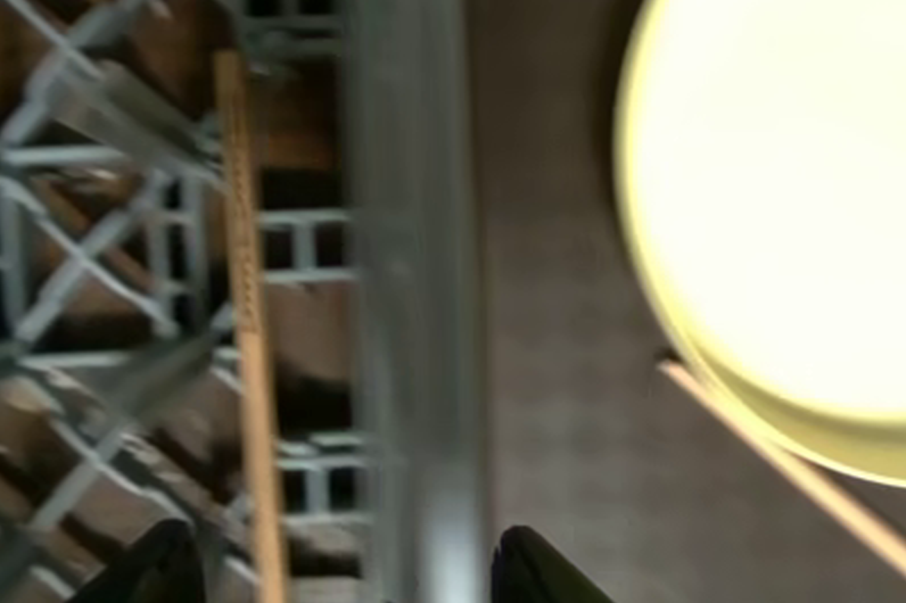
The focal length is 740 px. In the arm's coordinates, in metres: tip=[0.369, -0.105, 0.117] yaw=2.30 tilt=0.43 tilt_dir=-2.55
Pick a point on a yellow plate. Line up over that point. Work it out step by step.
Yellow plate: pixel (845, 92)
Spot straight below the gripper: (318, 405)
Gap right in the image ≈ 0.150 m
Gap up in the image ≈ 0.090 m
Image right, in the arm's axes = (cos(yaw), sin(yaw)) = (cos(2.30), sin(2.30)) = (-0.666, 0.746)
Image up, in the arm's axes = (-sin(yaw), cos(yaw)) = (-0.746, -0.666)
Move = gap right * image right + gap up * image up = 0.150 * (-0.666, 0.746) + 0.090 * (-0.746, -0.666) = (-0.167, 0.052) m
Goal = tip + move = (0.369, -0.105) + (-0.167, 0.052) = (0.202, -0.053) m
Length of the move = sqrt((-0.167)^2 + 0.052^2) = 0.175 m
Lined up already (within 0.02 m)? 0.175 >= 0.02, so no
